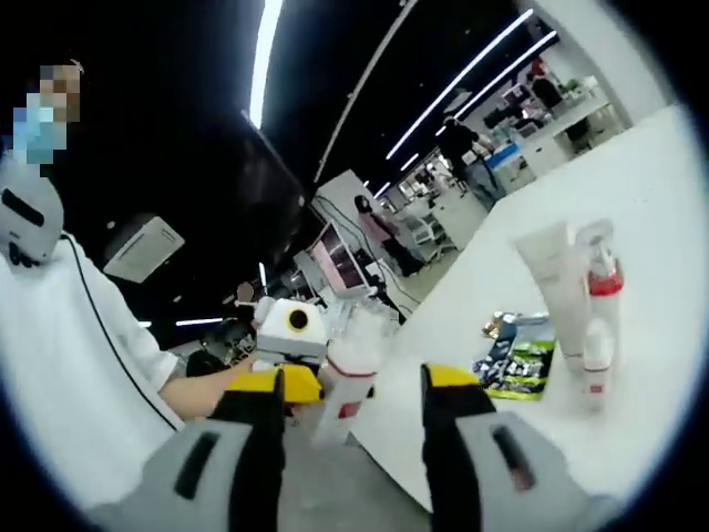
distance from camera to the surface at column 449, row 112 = 411.9 cm
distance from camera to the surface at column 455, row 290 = 60.2 cm
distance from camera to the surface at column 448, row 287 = 66.2 cm
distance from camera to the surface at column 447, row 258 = 313.9 cm
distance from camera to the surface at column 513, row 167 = 288.6 cm
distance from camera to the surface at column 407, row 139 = 453.9 cm
